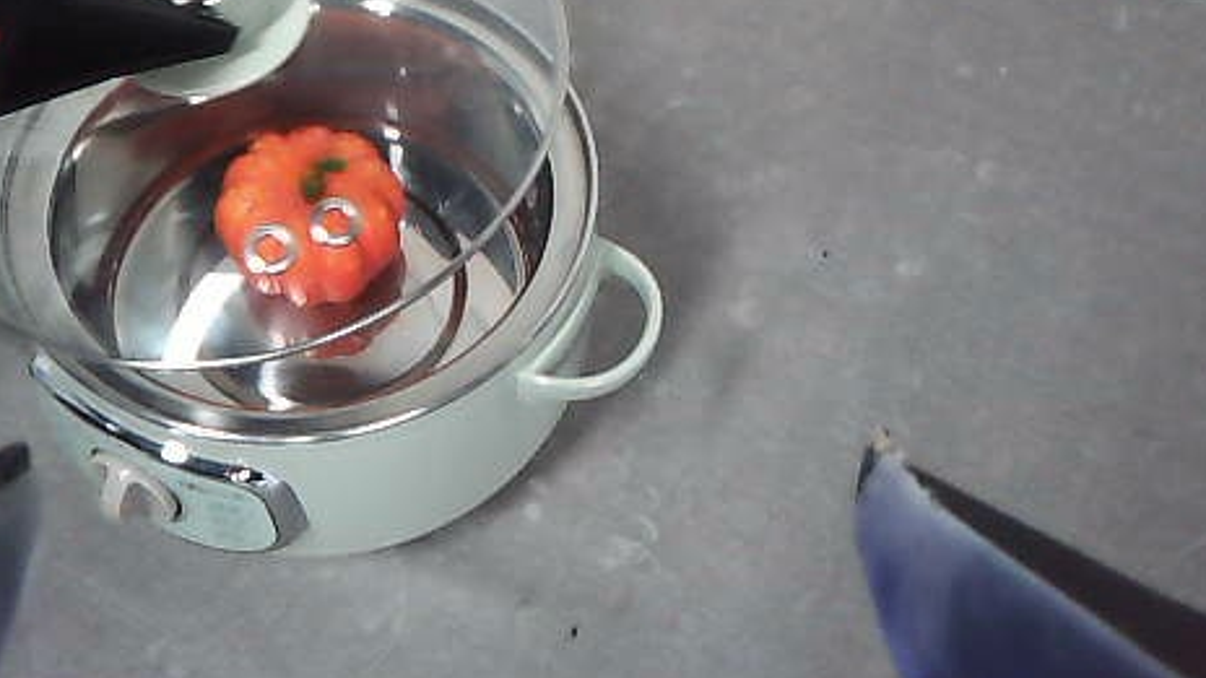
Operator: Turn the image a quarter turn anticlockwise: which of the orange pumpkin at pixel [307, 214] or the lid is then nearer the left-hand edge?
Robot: the lid
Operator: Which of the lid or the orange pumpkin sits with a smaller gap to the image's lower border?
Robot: the orange pumpkin
